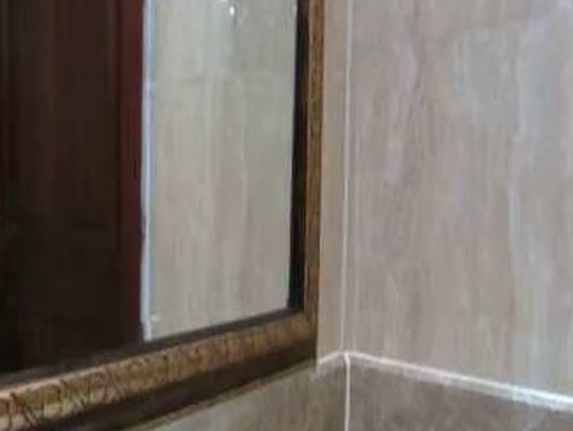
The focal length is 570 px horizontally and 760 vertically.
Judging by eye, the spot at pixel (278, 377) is 23.3 in from the camera.
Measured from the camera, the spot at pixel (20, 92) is 48.1 in away.
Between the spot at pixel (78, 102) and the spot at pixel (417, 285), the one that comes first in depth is the spot at pixel (417, 285).
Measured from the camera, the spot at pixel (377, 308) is 28.2 in away.
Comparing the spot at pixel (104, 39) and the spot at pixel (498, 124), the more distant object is the spot at pixel (104, 39).
